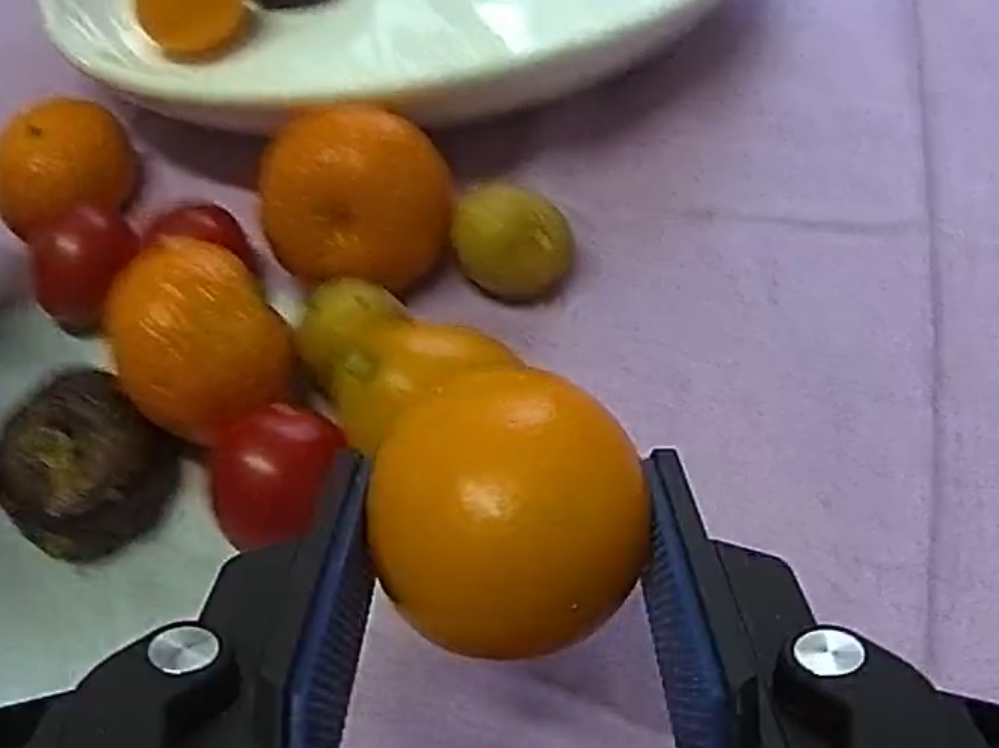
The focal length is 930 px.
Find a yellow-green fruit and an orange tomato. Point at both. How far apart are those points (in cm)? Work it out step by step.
Yellow-green fruit: at (507, 231), depth ≈ 20.7 cm
Orange tomato: at (507, 490), depth ≈ 9.9 cm
Gap in the image plane ≈ 2.9 cm
Depth gap = 20.7 - 9.9 = 10.8 cm
Straight-line distance = √(gap in the image plane² + depth gap²) = √(2.9² + 10.8²) = 11.2 cm
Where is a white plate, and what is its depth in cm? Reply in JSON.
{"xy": [507, 14], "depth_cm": 29.2}
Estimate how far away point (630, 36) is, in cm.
23.2
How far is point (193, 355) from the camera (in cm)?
17.3
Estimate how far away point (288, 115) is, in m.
0.225
